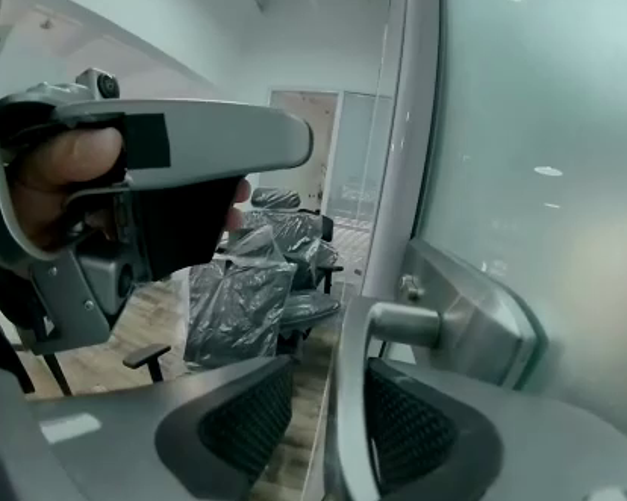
### what depth is pixel (x=274, y=192) at
(Unit: m) A rough figure will do.
1.7m, roughly.

### Guess how far pixel (x=221, y=262) is from the lens. (Unit: m) A rough figure will do.
The camera is 1.3m from pixel (x=221, y=262).

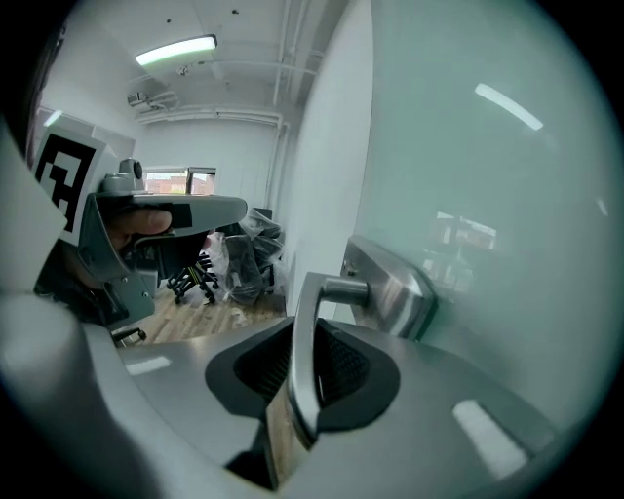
### what depth is pixel (x=213, y=293) at
(Unit: m) A rough figure will do.
1.5m, roughly.

### Guess how far pixel (x=257, y=265) is from the lens. (Unit: m) A rough figure will do.
The camera is 1.5m from pixel (x=257, y=265).

